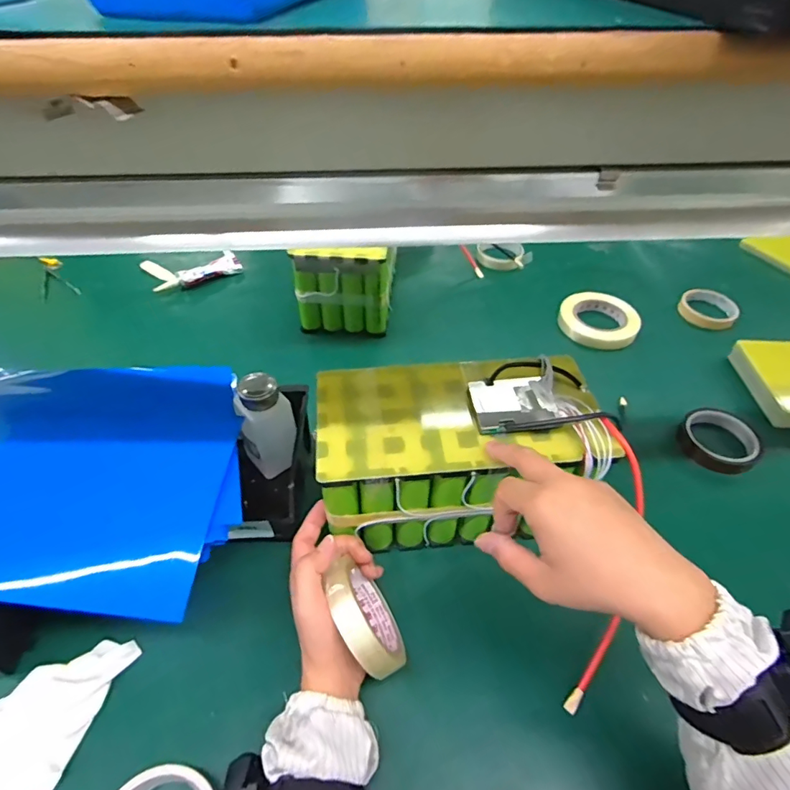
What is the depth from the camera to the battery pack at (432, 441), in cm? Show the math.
Edges: (315, 464), (622, 447)
True span parallel to the image plane ≈ 32.2 cm
Span in pixels = √((622 - 315)² + (464 - 447)²) = 307 px
Focal length ≈ 470 px
Depth = focal length × true span / span in pixels = 470 × 32.2 / 307 = 49.3 cm
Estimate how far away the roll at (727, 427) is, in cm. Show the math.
Edges: (678, 441), (760, 441)
True span parallel to the image plane ≈ 10.7 cm
Span in pixels = 760 - 678 = 82 px
Depth = focal length × true span / span in pixels = 470 × 10.7 / 82 = 61.3 cm
